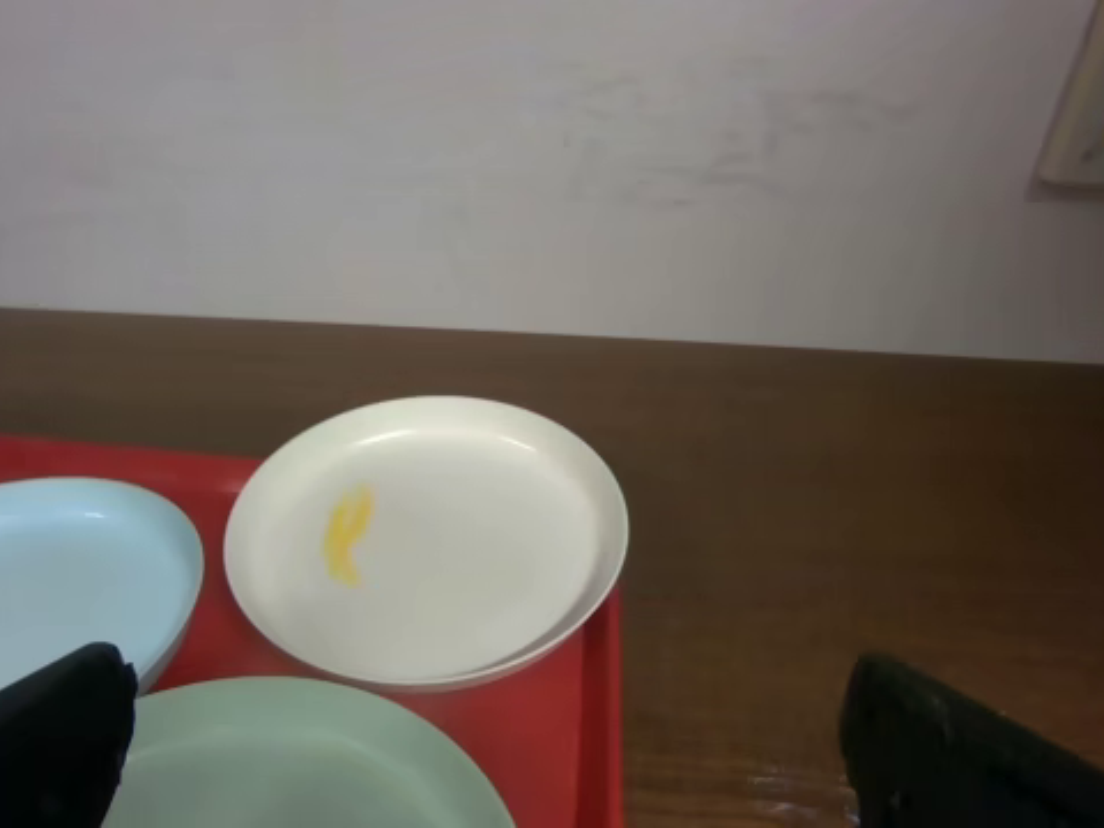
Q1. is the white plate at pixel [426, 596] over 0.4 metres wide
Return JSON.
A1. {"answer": false}

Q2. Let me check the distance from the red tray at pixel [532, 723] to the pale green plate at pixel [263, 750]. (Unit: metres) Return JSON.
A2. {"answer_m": 0.099}

